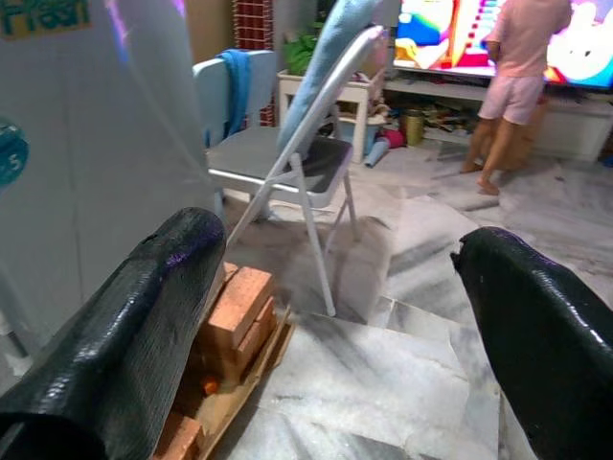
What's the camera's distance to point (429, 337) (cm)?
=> 109.3 centimetres
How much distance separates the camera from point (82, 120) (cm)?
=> 46.6 centimetres
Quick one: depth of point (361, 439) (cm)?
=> 86.1 centimetres
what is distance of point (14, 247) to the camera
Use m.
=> 0.400 metres
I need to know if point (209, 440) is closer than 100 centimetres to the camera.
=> Yes
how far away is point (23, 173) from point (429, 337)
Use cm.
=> 101.2 centimetres
